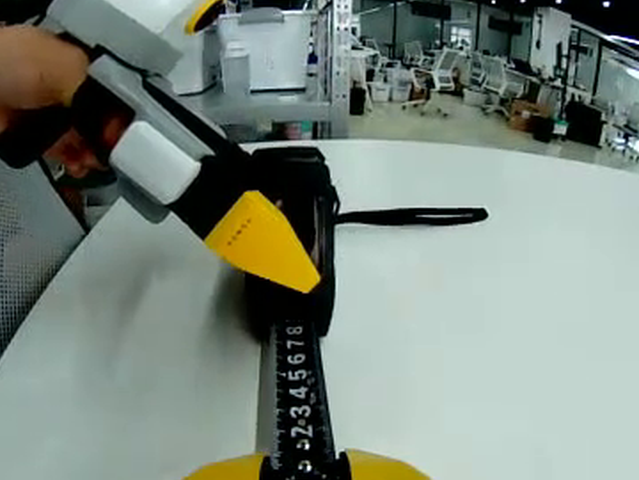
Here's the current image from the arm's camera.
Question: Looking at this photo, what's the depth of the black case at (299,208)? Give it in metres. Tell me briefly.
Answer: I'd say 0.178 m.

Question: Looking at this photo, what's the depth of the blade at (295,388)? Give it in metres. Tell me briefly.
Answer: I'd say 0.139 m.

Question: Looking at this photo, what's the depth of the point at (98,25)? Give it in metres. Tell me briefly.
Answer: I'd say 0.126 m.

